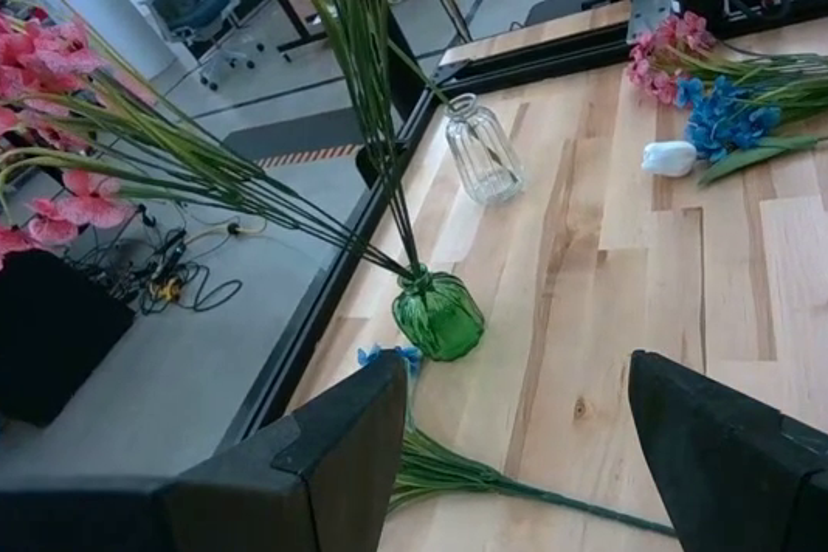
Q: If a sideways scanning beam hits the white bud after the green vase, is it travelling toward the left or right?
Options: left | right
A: right
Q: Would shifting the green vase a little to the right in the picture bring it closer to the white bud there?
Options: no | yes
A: yes
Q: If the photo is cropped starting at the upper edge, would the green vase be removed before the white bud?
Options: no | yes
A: no
